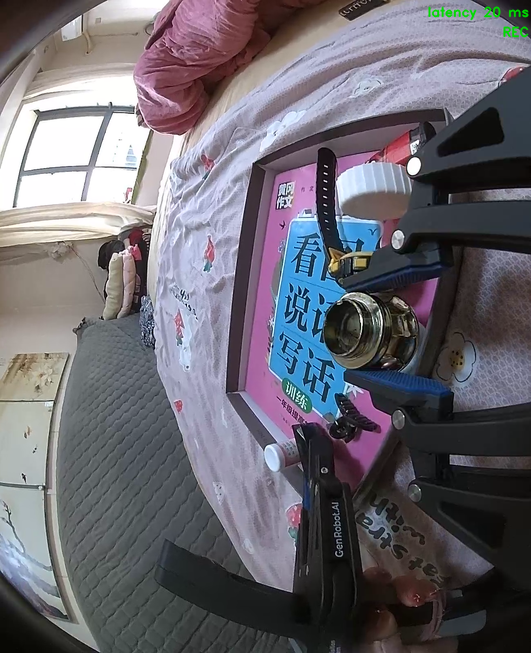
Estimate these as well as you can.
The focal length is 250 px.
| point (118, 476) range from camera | 0.576m |
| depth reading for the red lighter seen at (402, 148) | 0.100m |
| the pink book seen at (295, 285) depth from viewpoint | 0.241m |
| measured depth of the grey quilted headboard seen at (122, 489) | 0.540m |
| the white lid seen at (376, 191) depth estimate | 0.105m |
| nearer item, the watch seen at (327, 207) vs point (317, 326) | the watch seen at (327, 207) |
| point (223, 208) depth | 0.406m |
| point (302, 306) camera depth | 0.231m |
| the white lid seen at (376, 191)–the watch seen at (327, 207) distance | 0.078m |
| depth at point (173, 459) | 0.699m |
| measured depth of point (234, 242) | 0.370m |
